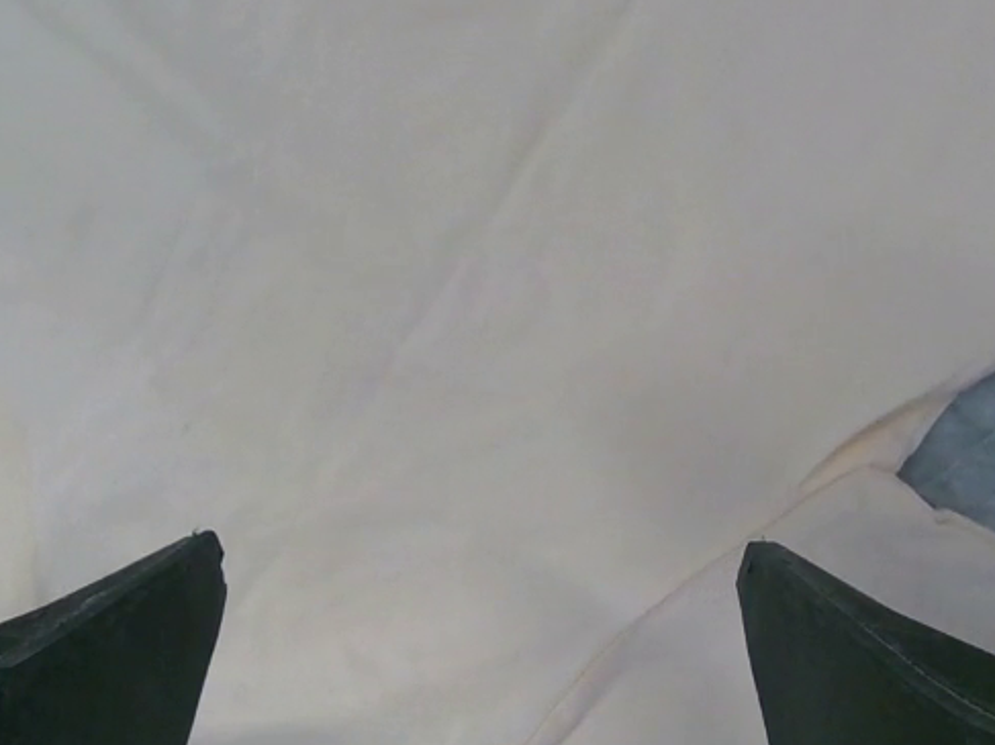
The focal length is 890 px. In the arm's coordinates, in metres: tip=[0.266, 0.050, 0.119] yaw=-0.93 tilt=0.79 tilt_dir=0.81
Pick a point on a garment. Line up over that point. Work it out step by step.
Garment: at (466, 278)
Going straight down, the gripper lands at: (557, 476)
Error right in the picture ~ -0.024 m
Error up in the picture ~ 0.057 m
Picture right, in the arm's axes = (cos(yaw), sin(yaw)) = (cos(-0.93), sin(-0.93)) = (0.598, -0.802)
Picture up, in the arm's axes = (-sin(yaw), cos(yaw)) = (0.802, 0.598)
Move = error right * picture right + error up * picture up = -0.024 * (0.598, -0.802) + 0.057 * (0.802, 0.598) = (0.031, 0.053) m
Target = tip + move = (0.266, 0.050) + (0.031, 0.053) = (0.297, 0.103) m
Length of the move = sqrt(0.031**2 + 0.053**2) = 0.061 m
Lined up to begin with (within 0.02 m)? 0.061 >= 0.02, so no
